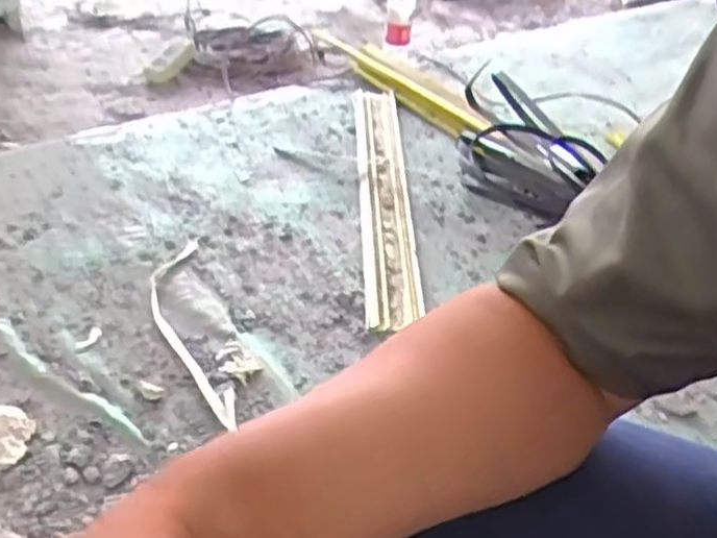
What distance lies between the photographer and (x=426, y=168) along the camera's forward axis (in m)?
1.40

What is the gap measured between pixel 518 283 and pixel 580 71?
1.49 m

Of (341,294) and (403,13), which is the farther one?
(403,13)

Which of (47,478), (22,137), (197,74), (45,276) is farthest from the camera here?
(197,74)

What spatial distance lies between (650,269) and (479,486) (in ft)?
0.38

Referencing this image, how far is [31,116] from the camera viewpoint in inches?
65.45

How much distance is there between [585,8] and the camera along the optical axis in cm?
216.2

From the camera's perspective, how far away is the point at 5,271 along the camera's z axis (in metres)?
1.12

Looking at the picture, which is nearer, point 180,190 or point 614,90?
point 180,190

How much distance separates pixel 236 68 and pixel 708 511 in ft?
4.86

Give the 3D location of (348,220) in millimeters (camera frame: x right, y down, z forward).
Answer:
(-16, -77, 1272)

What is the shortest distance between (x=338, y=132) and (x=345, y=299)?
1.518ft

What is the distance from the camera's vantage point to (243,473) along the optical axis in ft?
0.91

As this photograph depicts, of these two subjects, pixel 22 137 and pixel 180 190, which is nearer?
pixel 180 190

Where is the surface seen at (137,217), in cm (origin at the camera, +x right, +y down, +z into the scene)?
(-35.2, -8.2, 126.0)

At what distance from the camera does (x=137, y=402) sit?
0.94 metres

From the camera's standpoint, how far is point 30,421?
0.89 metres

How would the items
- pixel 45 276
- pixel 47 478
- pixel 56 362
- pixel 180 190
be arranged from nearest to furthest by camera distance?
pixel 47 478, pixel 56 362, pixel 45 276, pixel 180 190

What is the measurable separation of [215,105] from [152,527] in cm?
141.7

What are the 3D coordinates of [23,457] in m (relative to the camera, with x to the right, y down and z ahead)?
(-0.361, 0.202, 0.850)

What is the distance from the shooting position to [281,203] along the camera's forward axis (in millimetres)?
1297

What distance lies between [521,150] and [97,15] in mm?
1371

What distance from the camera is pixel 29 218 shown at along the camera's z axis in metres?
1.24
